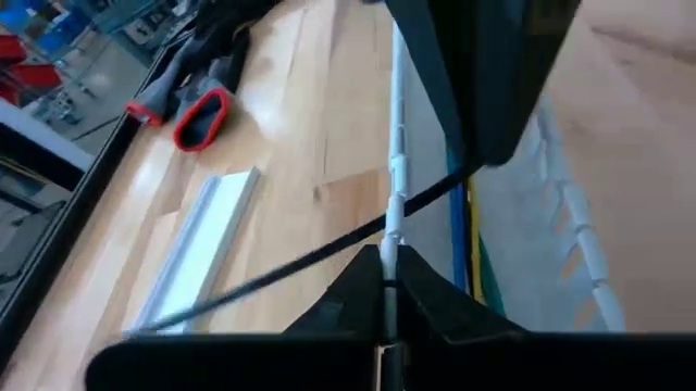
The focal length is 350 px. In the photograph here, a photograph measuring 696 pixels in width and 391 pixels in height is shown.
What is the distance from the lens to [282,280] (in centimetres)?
21.5

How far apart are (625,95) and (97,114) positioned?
156.08 inches

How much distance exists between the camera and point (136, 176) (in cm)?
38.9

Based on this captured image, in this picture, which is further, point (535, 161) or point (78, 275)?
point (78, 275)

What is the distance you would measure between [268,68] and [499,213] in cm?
31.1

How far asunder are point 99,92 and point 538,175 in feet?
14.19

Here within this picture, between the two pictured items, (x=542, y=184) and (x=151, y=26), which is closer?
(x=542, y=184)

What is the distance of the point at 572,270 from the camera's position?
146 millimetres

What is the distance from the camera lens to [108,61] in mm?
3766

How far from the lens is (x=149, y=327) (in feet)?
0.80

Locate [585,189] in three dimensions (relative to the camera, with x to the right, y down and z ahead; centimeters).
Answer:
(11.0, -0.4, 16.3)

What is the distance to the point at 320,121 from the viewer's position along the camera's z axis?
290 millimetres

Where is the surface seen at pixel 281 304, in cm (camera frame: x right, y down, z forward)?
(-4.1, 6.2, 20.6)

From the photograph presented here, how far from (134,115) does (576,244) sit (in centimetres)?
49.6

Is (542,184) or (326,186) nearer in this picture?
(542,184)

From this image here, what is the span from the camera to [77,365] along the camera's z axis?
0.848 ft

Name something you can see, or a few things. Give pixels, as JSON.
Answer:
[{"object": "ziptie", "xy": [315, 255]}]

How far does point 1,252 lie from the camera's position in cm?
231.9
